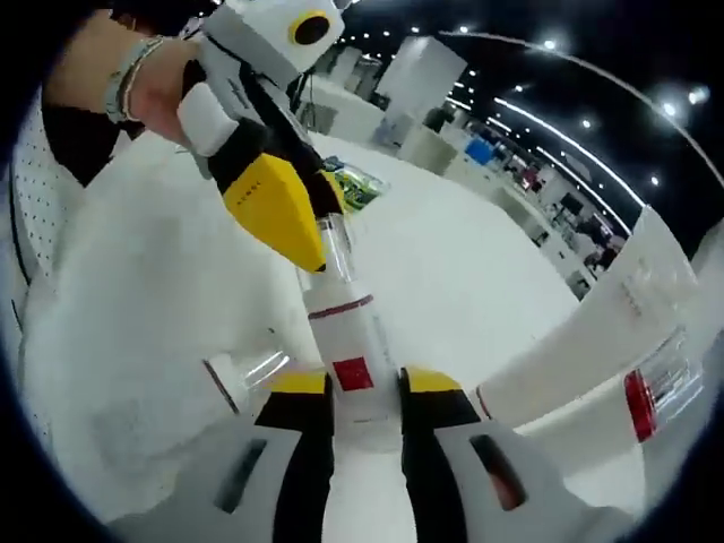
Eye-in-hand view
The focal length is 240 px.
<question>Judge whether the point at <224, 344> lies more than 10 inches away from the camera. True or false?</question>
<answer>false</answer>
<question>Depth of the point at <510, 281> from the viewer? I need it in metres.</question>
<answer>Depth: 0.407 metres.</answer>
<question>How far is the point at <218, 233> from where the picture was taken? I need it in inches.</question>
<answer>It's about 7.3 inches away.</answer>
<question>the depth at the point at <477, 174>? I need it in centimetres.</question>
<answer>About 234.5 centimetres from the camera.</answer>
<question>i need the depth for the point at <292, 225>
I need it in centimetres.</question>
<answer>About 8.6 centimetres.</answer>
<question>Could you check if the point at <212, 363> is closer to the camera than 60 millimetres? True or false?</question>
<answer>false</answer>
